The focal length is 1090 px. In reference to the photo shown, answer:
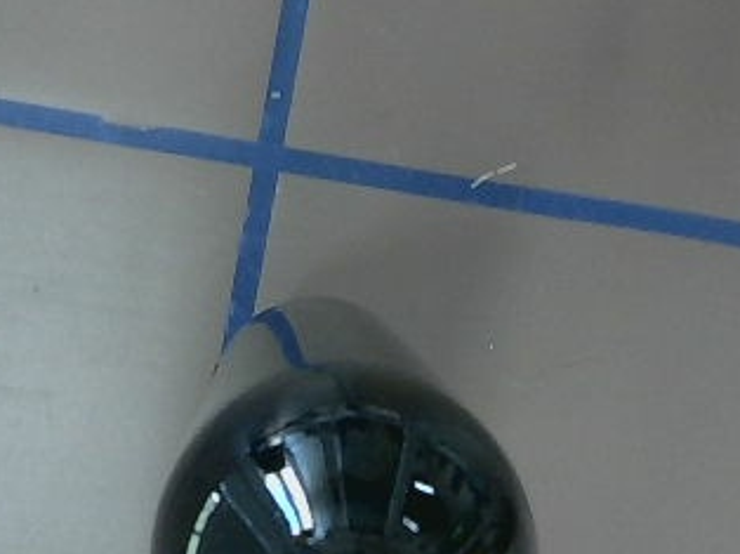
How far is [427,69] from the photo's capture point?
41.6 centimetres

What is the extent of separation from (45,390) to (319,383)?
0.238 meters

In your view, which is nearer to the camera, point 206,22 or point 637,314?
point 206,22

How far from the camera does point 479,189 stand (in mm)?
424

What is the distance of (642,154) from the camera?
43.0cm

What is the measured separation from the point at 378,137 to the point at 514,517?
0.769 ft

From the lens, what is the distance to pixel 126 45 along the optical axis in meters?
0.400

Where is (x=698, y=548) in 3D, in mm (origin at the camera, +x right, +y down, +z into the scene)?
(132, 110, 454)

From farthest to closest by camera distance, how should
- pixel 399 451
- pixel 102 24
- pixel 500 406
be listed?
pixel 500 406 → pixel 102 24 → pixel 399 451

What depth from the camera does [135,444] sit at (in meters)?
0.420

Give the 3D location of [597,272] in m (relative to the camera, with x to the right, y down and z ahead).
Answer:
(0.088, -0.002, 0.434)

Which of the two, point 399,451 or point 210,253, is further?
point 210,253

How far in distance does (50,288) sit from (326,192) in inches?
4.39

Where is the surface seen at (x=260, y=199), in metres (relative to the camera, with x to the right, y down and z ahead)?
(-0.042, -0.030, 0.414)

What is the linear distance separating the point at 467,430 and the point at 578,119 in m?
0.245

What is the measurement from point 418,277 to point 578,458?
0.322ft

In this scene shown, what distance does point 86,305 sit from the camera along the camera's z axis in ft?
1.346

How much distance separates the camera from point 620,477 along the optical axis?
0.446 metres

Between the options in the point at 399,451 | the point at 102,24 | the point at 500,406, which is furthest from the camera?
the point at 500,406

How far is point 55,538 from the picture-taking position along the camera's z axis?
420 millimetres

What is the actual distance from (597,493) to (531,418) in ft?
0.137

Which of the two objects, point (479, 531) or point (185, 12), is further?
point (185, 12)

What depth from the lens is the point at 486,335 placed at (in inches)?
16.99
